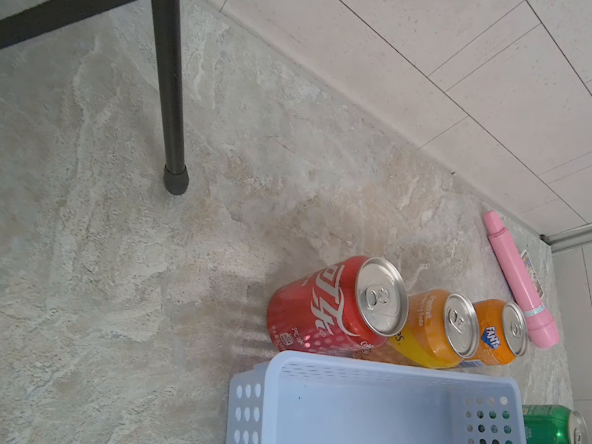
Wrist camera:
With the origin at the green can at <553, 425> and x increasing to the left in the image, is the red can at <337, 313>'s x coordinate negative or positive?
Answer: positive
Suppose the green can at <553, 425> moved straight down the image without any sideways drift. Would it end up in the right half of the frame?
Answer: yes
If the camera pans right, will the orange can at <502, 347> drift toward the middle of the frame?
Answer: yes
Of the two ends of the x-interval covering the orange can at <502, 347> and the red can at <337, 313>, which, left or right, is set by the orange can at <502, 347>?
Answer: right
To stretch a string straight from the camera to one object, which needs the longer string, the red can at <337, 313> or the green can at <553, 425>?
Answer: the green can
